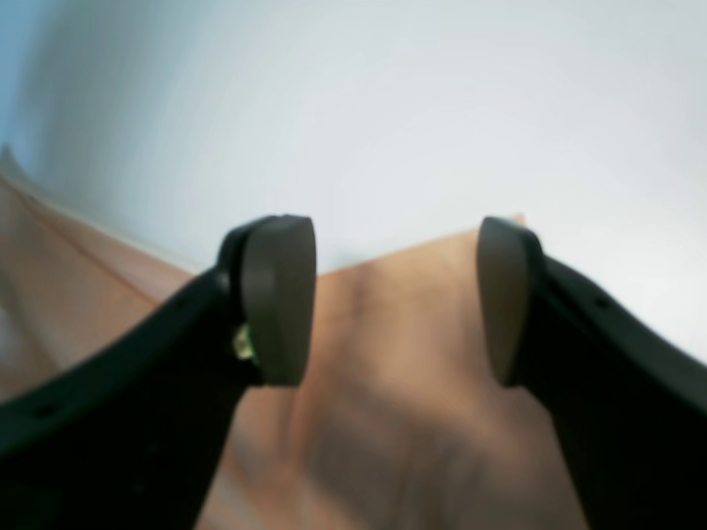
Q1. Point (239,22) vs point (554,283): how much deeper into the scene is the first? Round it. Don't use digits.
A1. seventeen centimetres

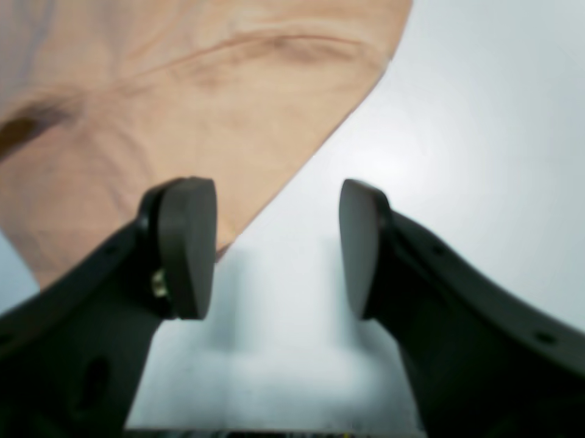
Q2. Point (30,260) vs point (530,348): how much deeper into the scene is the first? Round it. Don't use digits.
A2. twelve centimetres

